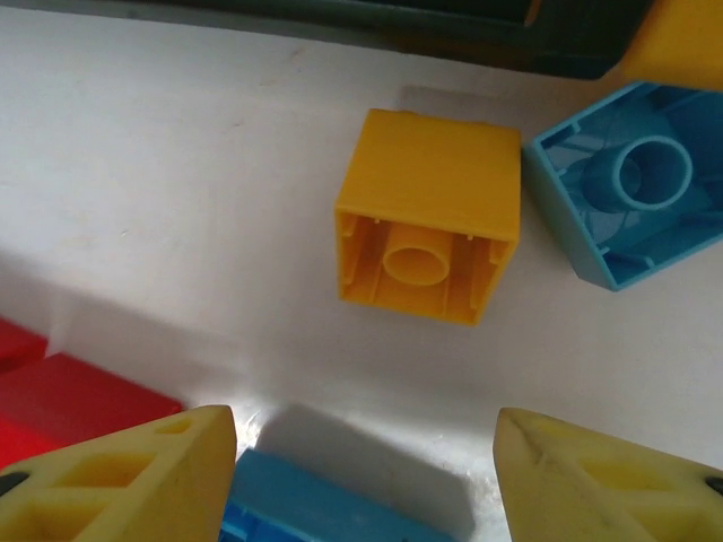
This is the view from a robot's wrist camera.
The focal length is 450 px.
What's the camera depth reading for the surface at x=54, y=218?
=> about 0.118 m
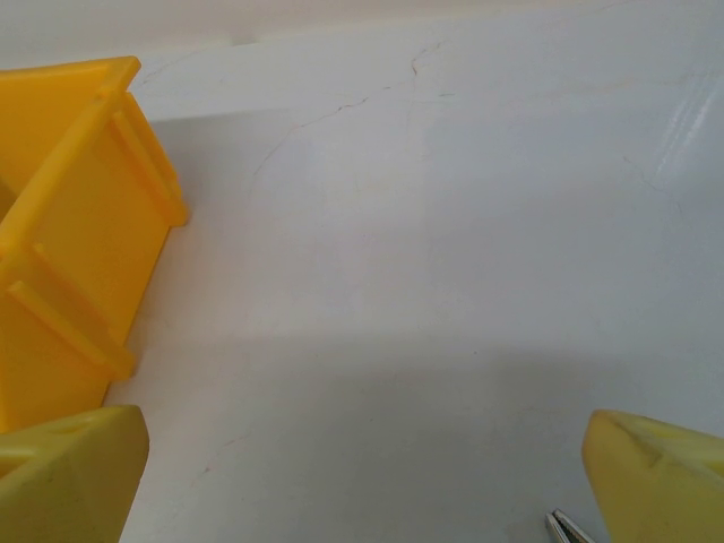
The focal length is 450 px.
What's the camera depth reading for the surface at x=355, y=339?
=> about 0.184 m
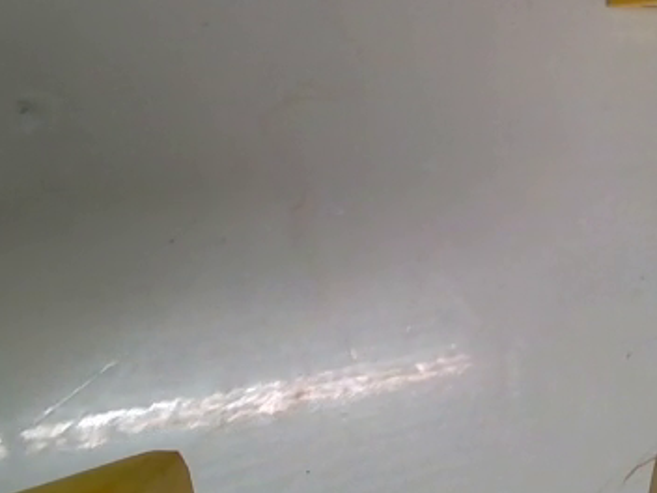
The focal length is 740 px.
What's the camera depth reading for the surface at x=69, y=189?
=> about 0.128 m
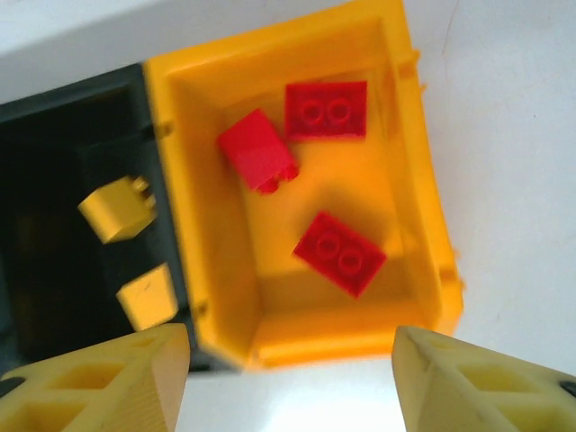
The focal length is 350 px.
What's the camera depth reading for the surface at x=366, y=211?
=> about 0.226 m
